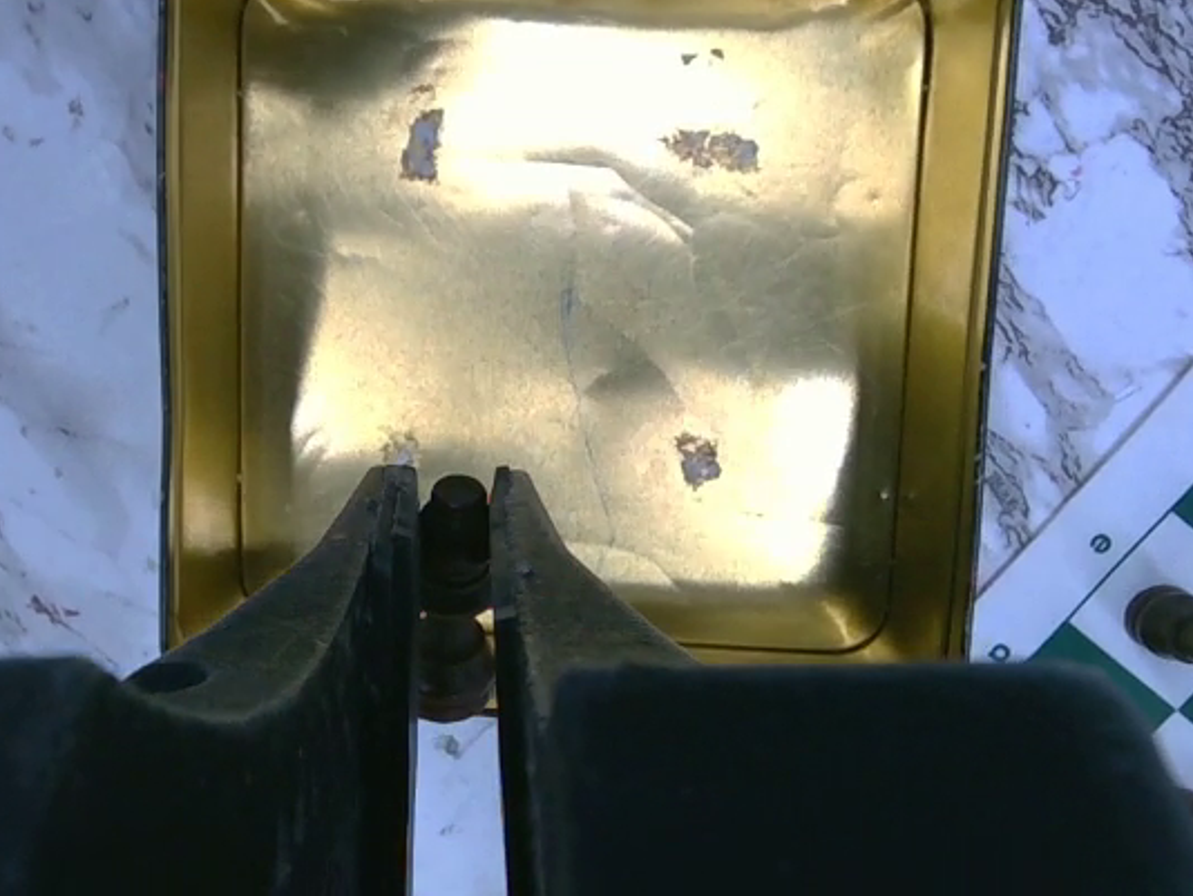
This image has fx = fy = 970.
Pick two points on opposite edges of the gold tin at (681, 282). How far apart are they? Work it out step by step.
Real span ≈ 16.9 cm
Opposite edges: (166, 282), (993, 282)
Span in the image = 993 - 166 = 827 px
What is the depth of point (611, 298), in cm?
24.6
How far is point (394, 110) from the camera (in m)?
0.245
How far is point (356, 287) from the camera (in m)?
0.251
